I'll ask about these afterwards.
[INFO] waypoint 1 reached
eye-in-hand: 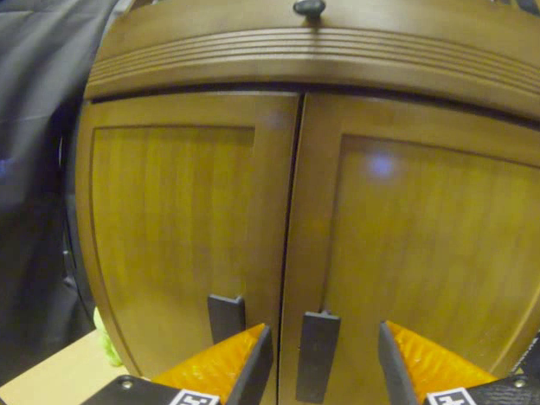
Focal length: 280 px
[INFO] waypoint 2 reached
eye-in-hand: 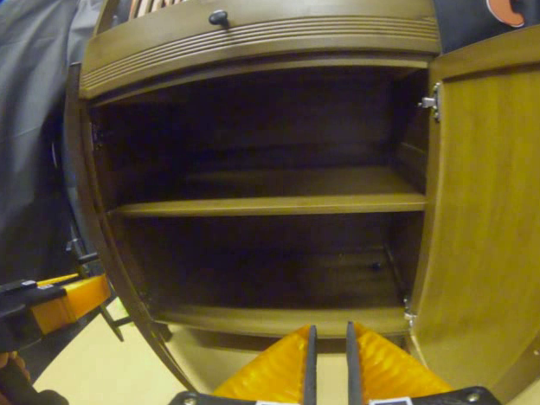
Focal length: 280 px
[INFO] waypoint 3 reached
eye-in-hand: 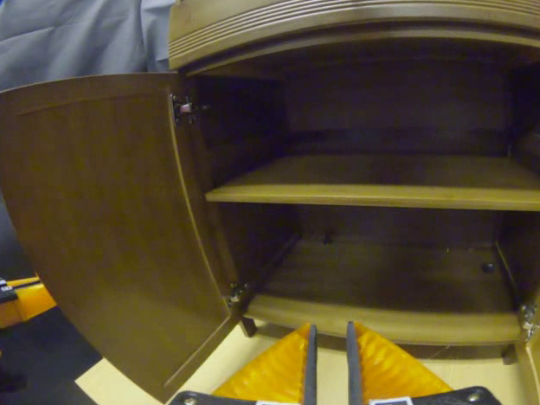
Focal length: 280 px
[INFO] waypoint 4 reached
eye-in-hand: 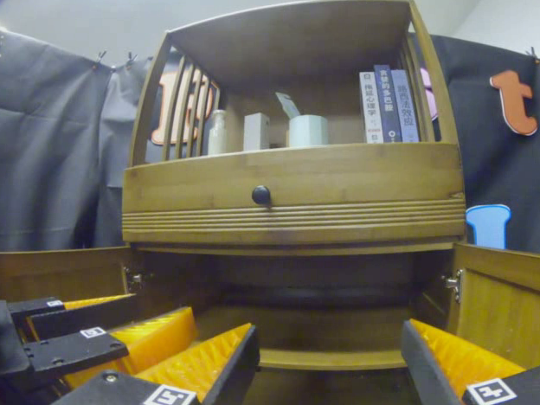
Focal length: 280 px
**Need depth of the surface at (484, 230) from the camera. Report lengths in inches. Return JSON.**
{"estimate_in": 28.0}

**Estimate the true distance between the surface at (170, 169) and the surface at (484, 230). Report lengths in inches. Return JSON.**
{"estimate_in": 36.2}

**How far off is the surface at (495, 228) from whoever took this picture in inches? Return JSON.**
{"estimate_in": 27.2}

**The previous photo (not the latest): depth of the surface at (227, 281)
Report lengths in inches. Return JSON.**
{"estimate_in": 19.8}

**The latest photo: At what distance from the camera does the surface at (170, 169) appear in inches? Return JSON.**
{"estimate_in": 13.1}

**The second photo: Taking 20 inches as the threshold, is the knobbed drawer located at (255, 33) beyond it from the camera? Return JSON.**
{"estimate": false}

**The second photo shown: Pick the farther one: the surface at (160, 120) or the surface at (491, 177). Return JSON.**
{"estimate": "surface at (160, 120)"}

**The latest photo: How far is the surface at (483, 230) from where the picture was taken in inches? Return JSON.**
{"estimate_in": 28.1}

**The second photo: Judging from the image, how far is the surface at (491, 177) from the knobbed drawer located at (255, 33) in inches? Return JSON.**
{"estimate_in": 13.5}

